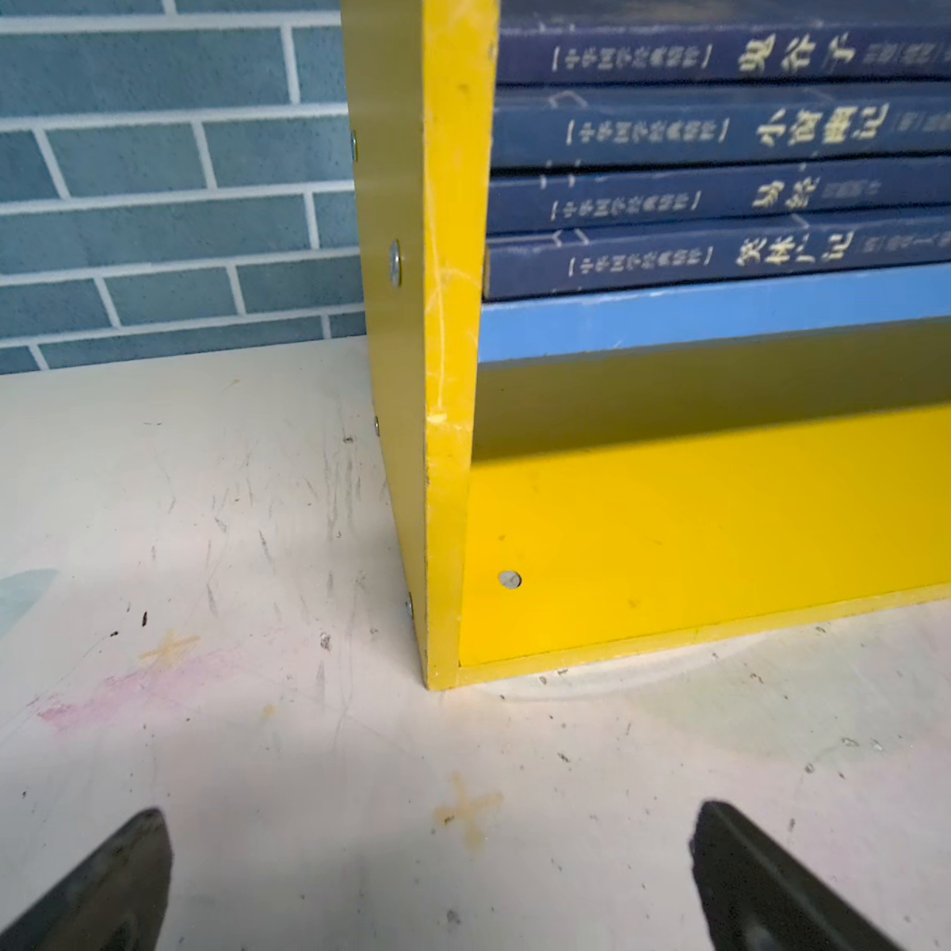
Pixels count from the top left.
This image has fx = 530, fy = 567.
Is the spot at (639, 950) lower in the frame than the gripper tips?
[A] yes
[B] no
A

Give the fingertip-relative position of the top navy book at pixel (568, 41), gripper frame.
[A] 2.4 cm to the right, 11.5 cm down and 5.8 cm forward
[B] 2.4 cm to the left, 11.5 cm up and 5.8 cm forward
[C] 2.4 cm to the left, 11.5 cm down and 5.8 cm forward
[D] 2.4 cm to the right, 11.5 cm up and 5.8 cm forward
D

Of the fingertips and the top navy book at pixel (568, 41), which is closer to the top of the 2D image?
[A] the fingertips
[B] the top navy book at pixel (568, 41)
B

